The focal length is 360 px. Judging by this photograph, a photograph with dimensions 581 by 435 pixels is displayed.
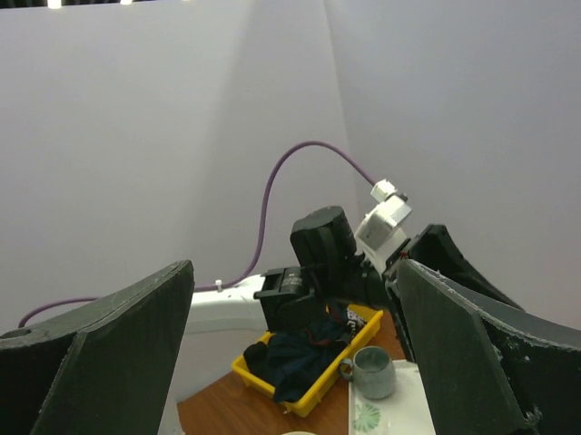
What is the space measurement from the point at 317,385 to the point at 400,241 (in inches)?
21.97

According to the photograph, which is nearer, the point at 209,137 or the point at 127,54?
the point at 127,54

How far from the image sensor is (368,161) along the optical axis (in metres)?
1.056

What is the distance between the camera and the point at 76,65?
2.282ft

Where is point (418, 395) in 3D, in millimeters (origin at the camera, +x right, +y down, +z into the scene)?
(266, 379, 777)

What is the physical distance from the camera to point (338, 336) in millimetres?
888

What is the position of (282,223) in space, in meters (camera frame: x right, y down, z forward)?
(-0.043, 0.001, 1.024)

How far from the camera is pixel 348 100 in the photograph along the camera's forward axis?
103.0 cm

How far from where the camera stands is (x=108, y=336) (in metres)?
0.083

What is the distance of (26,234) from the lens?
2.304ft

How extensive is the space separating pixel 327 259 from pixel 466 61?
1.887ft

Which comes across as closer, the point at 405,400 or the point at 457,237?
the point at 405,400

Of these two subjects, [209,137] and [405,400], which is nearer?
[405,400]

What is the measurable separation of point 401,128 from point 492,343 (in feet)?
2.974

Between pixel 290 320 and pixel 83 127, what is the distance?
60.4 cm

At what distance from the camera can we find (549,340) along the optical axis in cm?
6.3

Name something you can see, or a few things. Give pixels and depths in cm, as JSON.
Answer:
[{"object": "mug", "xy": [373, 372], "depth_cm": 75.4}]

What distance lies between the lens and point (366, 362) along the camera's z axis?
2.683 ft
